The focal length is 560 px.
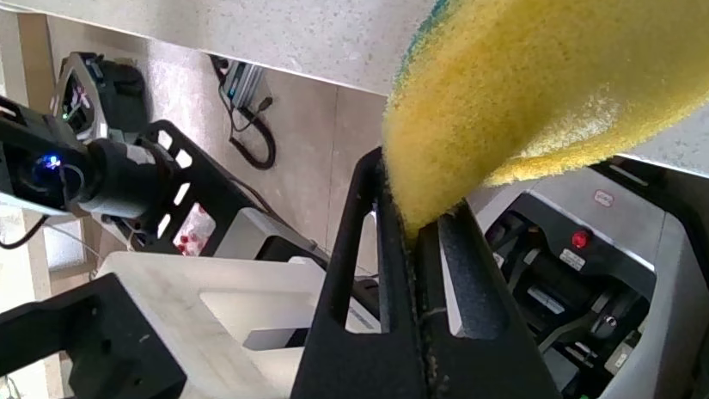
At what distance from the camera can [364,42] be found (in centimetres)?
41.5

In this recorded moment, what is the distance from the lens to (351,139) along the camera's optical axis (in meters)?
1.655

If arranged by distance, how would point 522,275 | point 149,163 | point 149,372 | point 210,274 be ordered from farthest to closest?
point 522,275 > point 149,163 > point 210,274 > point 149,372

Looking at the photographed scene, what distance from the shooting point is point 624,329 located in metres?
1.054

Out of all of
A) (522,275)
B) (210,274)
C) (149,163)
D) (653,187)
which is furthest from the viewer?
(522,275)

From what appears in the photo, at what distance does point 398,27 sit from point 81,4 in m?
0.577

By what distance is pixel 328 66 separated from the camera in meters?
0.446

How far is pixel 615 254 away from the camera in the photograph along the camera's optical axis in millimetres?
922

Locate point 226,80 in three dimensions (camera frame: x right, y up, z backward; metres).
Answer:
(-0.462, 0.430, -1.980)

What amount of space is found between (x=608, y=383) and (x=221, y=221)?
842 mm

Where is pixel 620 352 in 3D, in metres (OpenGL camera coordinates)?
(0.487, -0.280, -1.020)

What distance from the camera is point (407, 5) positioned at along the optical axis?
380 mm

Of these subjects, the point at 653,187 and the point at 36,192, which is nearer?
the point at 36,192

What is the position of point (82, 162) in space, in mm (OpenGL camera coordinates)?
(-281, 38, -566)

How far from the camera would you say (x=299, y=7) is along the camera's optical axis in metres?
0.457

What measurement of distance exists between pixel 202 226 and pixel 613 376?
831mm

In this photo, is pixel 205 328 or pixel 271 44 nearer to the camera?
pixel 205 328

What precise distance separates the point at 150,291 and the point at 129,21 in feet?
1.523

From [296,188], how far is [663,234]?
123.2cm

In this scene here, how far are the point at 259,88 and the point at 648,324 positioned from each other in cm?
142.4

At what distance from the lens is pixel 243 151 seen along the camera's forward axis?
2.028 metres

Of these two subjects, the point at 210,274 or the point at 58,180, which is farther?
the point at 58,180

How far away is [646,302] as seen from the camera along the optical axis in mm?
1000
